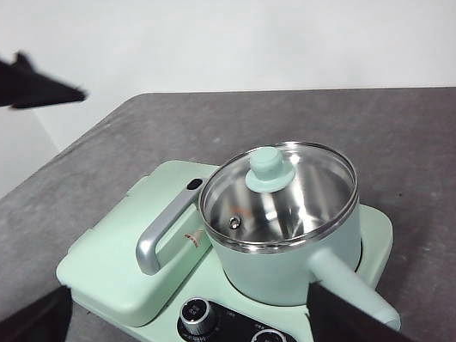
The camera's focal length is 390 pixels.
Find the distance between the lid at (282, 196) and the camera.
Answer:
~36.6 cm
Determine the length of the lid at (282, 196).
Answer:
~15.1 cm
